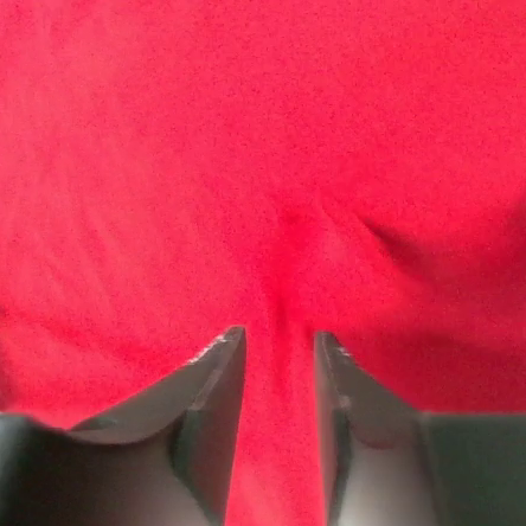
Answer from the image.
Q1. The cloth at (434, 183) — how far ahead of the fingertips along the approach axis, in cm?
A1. 6.9 cm.

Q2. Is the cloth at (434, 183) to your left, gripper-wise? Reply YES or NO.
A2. NO.

